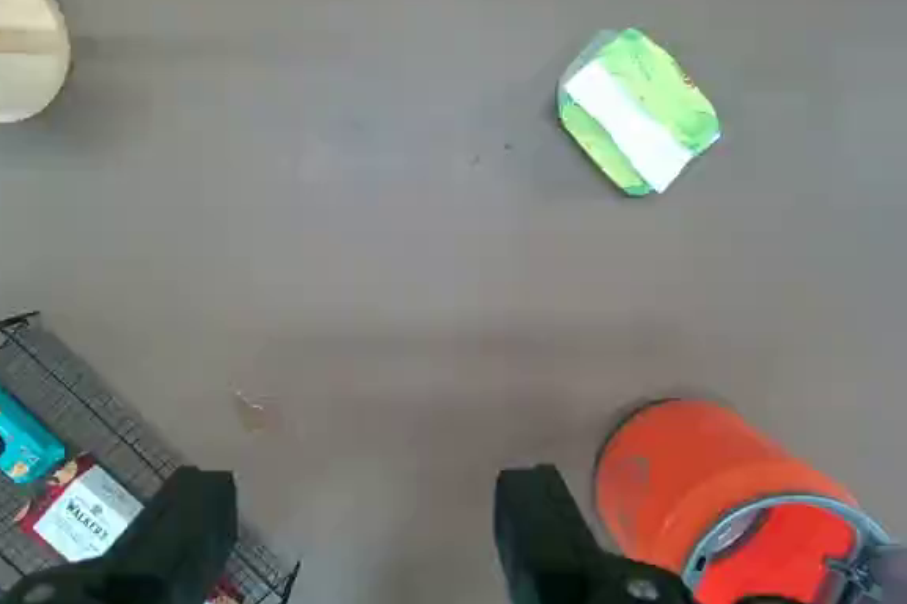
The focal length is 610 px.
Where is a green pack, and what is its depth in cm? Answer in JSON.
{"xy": [632, 109], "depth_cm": 55.2}
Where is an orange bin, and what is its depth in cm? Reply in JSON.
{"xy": [703, 500], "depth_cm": 46.7}
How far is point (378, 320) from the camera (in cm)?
63.6
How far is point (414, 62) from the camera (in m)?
0.60
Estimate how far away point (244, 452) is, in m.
0.66
